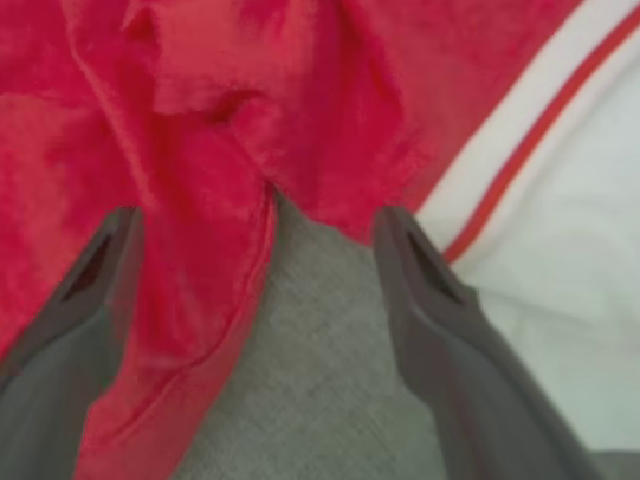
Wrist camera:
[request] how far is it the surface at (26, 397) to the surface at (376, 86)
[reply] approximately 3.7 in
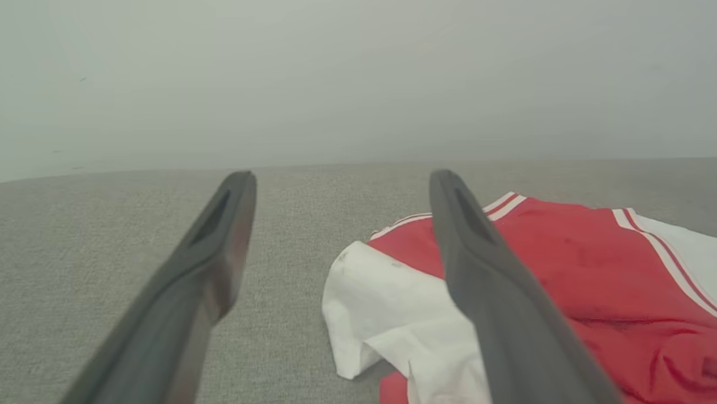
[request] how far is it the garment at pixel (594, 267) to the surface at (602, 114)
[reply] approximately 19.9 in
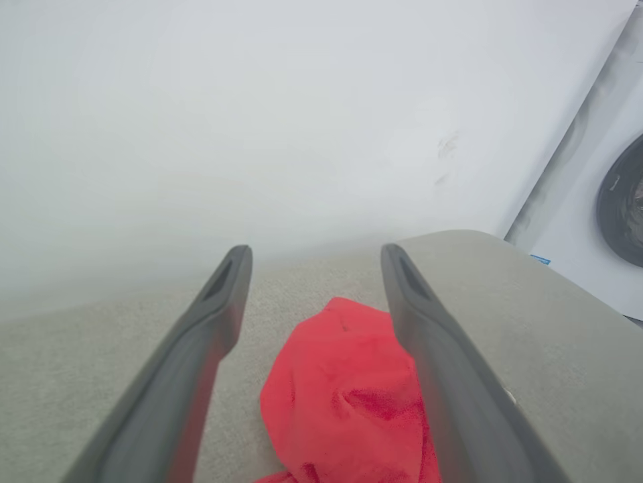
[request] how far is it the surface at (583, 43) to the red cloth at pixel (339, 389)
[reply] approximately 37.5 in
